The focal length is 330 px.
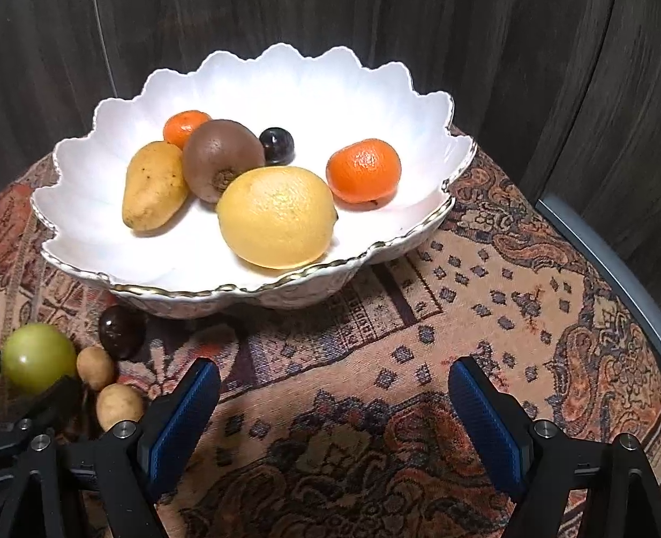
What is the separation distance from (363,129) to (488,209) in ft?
0.386

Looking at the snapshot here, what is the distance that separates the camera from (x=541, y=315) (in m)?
0.171

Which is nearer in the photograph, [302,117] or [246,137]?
[246,137]

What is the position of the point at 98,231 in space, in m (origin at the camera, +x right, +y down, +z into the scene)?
(-0.149, -0.024, 0.174)

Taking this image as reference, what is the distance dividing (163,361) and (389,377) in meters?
0.116

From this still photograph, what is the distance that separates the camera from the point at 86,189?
0.597 ft

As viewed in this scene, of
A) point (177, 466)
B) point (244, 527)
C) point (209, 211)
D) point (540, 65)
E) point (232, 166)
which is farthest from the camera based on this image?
point (540, 65)

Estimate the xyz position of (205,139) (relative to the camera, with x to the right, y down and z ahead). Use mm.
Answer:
(-77, -80, 183)

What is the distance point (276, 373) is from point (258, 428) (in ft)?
0.095

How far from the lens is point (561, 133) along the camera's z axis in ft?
0.920

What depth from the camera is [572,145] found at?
0.908 feet

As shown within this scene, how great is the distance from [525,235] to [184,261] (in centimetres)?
23.2

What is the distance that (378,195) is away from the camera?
0.644 ft

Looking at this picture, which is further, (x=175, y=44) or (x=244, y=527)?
(x=175, y=44)

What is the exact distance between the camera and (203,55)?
0.386m

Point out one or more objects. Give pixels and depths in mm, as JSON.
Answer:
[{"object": "patterned cloth", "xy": [516, 275], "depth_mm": 189}]

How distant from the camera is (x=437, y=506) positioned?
0.367 ft

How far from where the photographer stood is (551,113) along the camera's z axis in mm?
280
